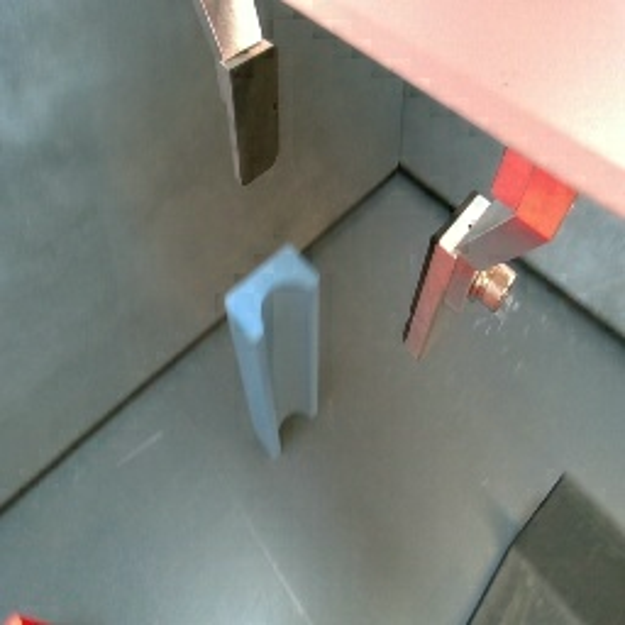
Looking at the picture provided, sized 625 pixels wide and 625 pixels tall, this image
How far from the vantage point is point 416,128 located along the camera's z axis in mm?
349

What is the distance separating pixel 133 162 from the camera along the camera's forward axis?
0.810 ft

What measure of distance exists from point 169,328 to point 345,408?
12.7 cm

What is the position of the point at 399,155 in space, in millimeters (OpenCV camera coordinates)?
(88, -113, 357)

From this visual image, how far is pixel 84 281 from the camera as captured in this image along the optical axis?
238mm

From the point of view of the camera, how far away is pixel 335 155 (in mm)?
322

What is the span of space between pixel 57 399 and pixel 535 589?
284 mm

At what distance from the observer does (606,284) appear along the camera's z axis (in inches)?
10.58

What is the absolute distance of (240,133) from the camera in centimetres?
12.9

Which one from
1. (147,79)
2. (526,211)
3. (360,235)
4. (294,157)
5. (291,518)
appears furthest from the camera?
(360,235)

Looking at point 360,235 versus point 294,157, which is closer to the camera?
point 294,157

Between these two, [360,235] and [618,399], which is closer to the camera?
[618,399]

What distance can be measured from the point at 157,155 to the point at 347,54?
17.2 centimetres

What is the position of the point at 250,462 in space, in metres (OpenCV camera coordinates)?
(-0.034, 0.069, 0.239)

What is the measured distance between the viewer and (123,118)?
0.243 m

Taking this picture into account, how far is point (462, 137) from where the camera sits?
0.327 m

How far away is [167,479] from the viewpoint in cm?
23.6

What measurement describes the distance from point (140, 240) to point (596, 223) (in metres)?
0.320

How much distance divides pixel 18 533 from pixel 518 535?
11.29 inches

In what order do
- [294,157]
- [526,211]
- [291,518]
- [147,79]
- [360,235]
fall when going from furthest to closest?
1. [360,235]
2. [294,157]
3. [147,79]
4. [291,518]
5. [526,211]

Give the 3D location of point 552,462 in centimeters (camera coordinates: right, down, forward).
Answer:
(15.3, 6.8, 23.4)

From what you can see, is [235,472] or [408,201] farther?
[408,201]

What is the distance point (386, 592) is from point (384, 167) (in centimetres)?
25.9
